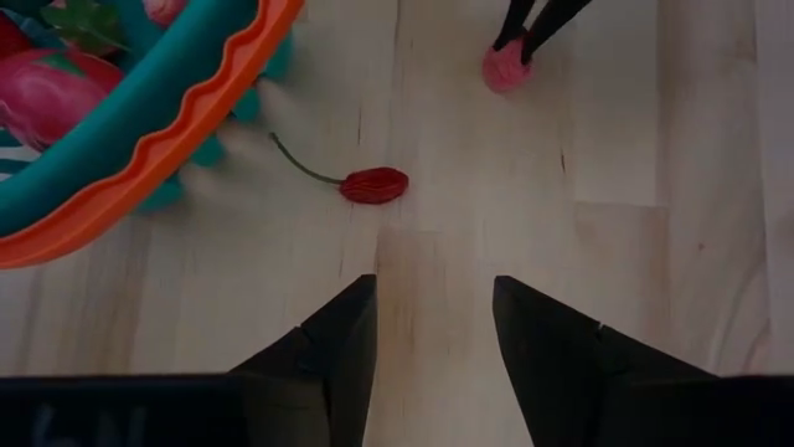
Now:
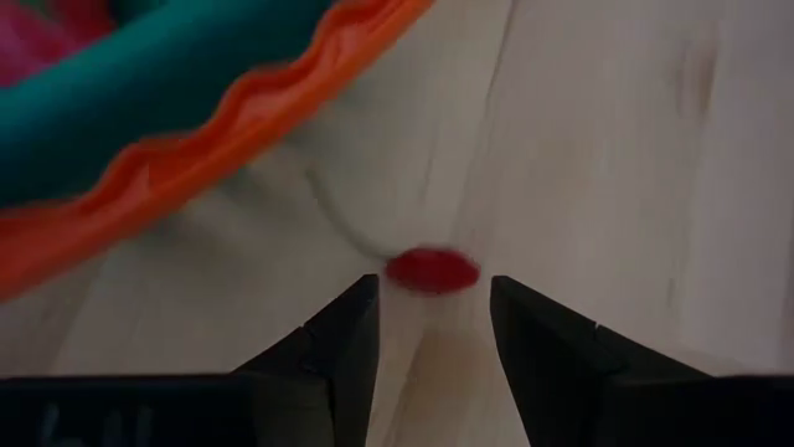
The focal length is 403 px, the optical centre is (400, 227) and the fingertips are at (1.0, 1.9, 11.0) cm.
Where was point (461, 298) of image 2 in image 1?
[402, 202]
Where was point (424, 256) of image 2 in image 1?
[365, 176]
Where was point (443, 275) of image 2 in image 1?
[384, 187]
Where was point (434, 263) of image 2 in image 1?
[376, 180]
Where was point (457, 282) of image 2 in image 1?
[395, 191]
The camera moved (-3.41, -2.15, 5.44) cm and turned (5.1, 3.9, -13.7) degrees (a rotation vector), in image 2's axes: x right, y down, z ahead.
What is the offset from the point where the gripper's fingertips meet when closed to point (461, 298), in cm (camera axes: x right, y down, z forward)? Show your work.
Same point in image 1: (402, 202)
Lens distortion: small
With the camera's turn undone = (402, 202) rotated by (-5.1, -3.9, 13.7) degrees = (376, 235)
Shift in x = 376 - 461 = -85 px
Pixels from centre = 376 - 400 = -24 px
Depth = (focal length × move right - pixels from centre × move ahead) / shift = (403 × (-3.41) - (-24) × 5.44) / (-85) = (-1374.23 - (-130.56)) / (-85) = -1243.67 / (-85) = 14.6 cm
Right of the camera = (x - centre x) × depth / focal length = (461 - 400) × 14.6 / 403 = 2.2 cm
Down from the camera = (y - centre y) × depth / focal length = (298 - 227) × 14.6 / 403 = 2.6 cm
From the fingertips = (right, down, depth) - fingertips = (2.2, 2.6, 14.6) - (1.0, 1.9, 11.0) = (1.2, 0.7, 3.6) cm
If I closed now, would that point be between the fingertips? no
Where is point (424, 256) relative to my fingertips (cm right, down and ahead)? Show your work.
Same point in image 1: (365, 176)
Lens distortion: small
With the camera's turn undone = (365, 176) rotated by (-5.1, -3.9, 13.7) degrees = (347, 201)
Shift in x = 347 - 424 = -77 px
Pixels from centre = 347 - 400 = -53 px
Depth = (focal length × move right - pixels from centre × move ahead) / shift = (403 × (-3.41) - (-53) × 5.44) / (-77) = (-1374.23 - (-288.32)) / (-77) = -1085.91 / (-77) = 14.1 cm
Right of the camera = (x - centre x) × depth / focal length = (424 - 400) × 14.1 / 403 = 0.8 cm
Down from the camera = (y - centre y) × depth / focal length = (256 - 227) × 14.1 / 403 = 1.0 cm
From the fingertips = (right, down, depth) - fingertips = (0.8, 1.0, 14.1) - (1.0, 1.9, 11.0) = (-0.2, -0.9, 3.1) cm
If I closed now, would that point be between the fingertips? no
